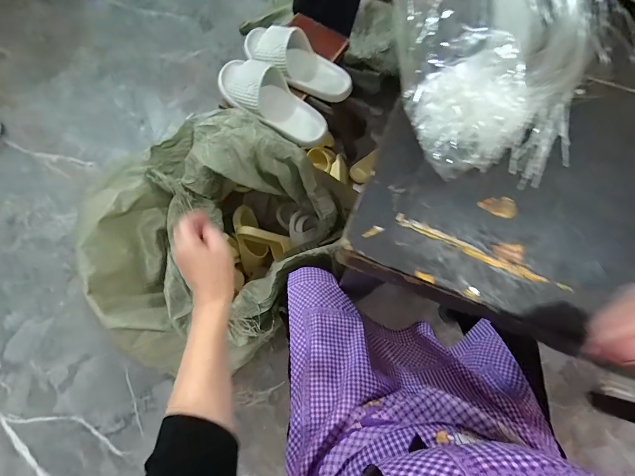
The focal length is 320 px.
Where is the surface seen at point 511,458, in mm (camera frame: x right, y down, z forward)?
(143, 162, 235)

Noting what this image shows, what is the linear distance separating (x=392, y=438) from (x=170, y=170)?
2.331 feet

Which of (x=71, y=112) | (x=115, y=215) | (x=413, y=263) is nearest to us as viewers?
(x=413, y=263)

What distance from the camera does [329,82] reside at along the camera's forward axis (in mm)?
755

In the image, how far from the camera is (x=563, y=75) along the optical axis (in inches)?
12.03

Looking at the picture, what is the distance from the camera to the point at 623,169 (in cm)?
31.3

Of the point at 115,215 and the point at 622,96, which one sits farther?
the point at 115,215

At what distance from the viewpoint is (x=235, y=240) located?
1041 millimetres

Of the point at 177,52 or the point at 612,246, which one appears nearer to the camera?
the point at 612,246

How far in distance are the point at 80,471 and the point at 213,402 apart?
1110 millimetres

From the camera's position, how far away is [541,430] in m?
0.493

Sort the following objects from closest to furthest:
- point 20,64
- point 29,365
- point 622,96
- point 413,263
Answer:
1. point 413,263
2. point 622,96
3. point 29,365
4. point 20,64

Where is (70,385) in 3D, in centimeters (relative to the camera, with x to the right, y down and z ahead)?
(-82.6, 49.2, 106.6)

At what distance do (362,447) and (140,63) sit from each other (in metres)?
1.840

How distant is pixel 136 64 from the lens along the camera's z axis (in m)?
1.545

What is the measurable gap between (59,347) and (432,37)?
4.791 feet

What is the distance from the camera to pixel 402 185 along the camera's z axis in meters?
0.292

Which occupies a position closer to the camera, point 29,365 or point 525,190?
point 525,190

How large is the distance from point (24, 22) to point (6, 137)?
0.757 metres

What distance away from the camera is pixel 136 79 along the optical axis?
1.531 metres

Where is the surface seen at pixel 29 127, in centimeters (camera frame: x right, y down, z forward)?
(-128.3, -49.2, 142.1)

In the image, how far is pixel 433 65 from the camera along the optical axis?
0.955ft

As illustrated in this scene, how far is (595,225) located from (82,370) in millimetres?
1384
